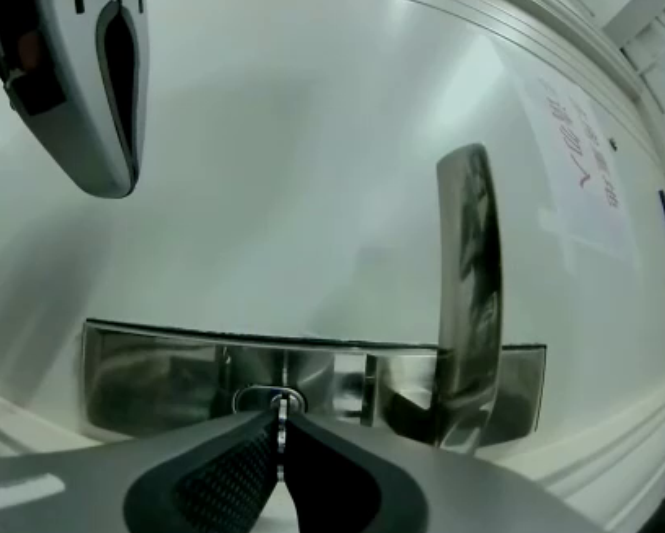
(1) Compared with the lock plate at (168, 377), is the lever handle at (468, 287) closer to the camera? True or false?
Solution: True
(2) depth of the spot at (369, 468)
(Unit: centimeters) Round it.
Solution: About 6 cm
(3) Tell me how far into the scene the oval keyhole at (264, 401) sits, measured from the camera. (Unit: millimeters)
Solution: About 119 mm
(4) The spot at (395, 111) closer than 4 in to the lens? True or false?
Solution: False
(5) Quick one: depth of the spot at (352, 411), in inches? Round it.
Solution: About 5 in
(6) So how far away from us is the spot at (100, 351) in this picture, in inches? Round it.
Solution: About 4 in
